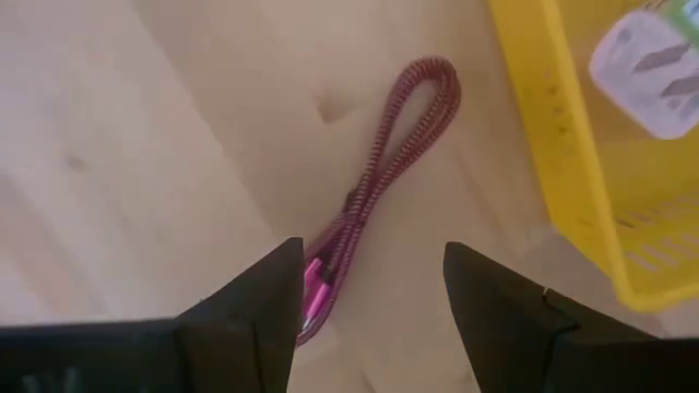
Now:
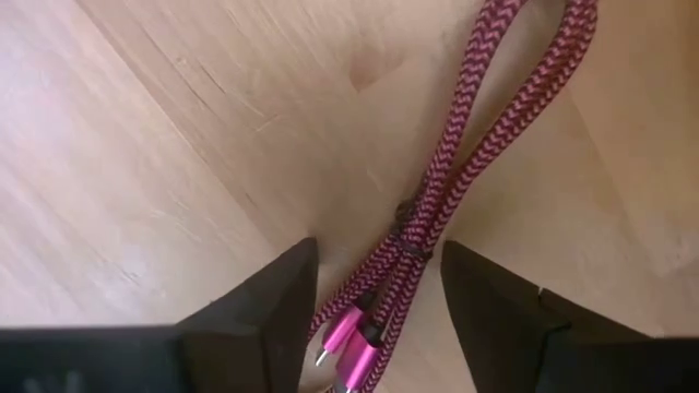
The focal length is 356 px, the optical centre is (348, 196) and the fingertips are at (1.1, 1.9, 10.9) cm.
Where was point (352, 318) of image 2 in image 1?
[314, 266]
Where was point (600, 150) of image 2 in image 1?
[471, 172]
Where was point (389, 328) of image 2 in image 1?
[337, 274]
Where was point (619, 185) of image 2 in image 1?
[486, 194]
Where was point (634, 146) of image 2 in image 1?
[491, 172]
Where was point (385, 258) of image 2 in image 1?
[336, 227]
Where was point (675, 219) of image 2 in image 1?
[523, 218]
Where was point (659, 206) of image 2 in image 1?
[512, 210]
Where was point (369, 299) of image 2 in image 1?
[325, 254]
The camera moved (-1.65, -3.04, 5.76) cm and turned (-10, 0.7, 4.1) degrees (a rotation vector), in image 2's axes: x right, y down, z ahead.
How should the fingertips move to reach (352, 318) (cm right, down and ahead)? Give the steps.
Match in image 1: (314, 266)
Lens distortion: small
Without the rotation = (314, 266) rotated by (10, -0.7, -4.1) degrees = (313, 205)
Parallax in y = 205 - 318 = -113 px
Pixels from centre = 205 - 196 = 9 px
Depth = (focal length * move down - pixels from centre * move ahead) / parallax = (356 * (-3.04) - 9 * 5.76) / (-113) = (-1082.24 - 51.84) / (-113) = -1134.08 / (-113) = 10.0 cm
Right of the camera = (x - centre x) * depth / focal length = (352 - 348) * 10.0 / 356 = 0.1 cm
Down from the camera = (y - centre y) * depth / focal length = (318 - 196) * 10.0 / 356 = 3.4 cm
From the fingertips = (right, down, depth) - fingertips = (0.1, 3.4, 10.0) - (1.1, 1.9, 10.9) = (-1.0, 1.5, -0.9) cm
Between the fingers? maybe
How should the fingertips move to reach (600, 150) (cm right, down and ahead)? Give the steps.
Match in image 1: (471, 172)
Lens distortion: small
Without the rotation = (471, 172) rotated by (10, -0.7, -4.1) degrees = (465, 100)
Parallax in x = 465 - 600 = -135 px
Pixels from centre = 465 - 348 = 117 px
Depth = (focal length * move right - pixels from centre * move ahead) / parallax = (356 * (-1.65) - 117 * 5.76) / (-135) = (-587.4 - 673.92) / (-135) = -1261.32 / (-135) = 9.3 cm
Right of the camera = (x - centre x) * depth / focal length = (600 - 348) * 9.3 / 356 = 6.6 cm
Down from the camera = (y - centre y) * depth / focal length = (150 - 196) * 9.3 / 356 = -1.2 cm
From the fingertips = (right, down, depth) - fingertips = (6.6, -1.2, 9.3) - (1.1, 1.9, 10.9) = (5.5, -3.1, -1.6) cm
Between the fingers? no
